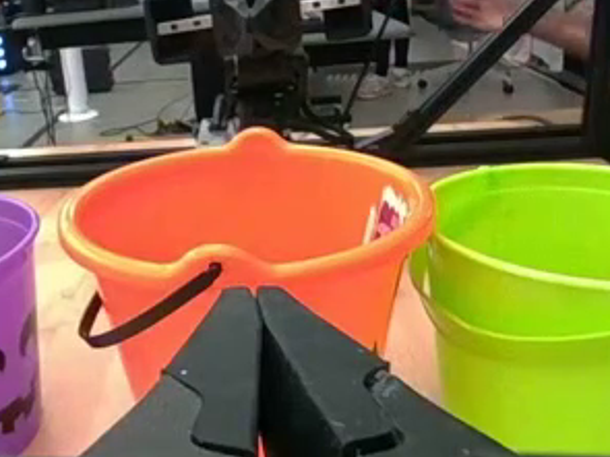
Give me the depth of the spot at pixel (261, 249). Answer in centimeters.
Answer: Somewhere near 39.4 centimeters.
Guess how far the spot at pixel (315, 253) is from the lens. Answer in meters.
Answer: Depth: 0.385 meters.
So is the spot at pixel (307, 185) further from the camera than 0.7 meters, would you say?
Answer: No.
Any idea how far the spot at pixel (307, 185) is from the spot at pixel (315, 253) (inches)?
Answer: It's about 1.5 inches.
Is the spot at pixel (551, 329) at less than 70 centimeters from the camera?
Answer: Yes.
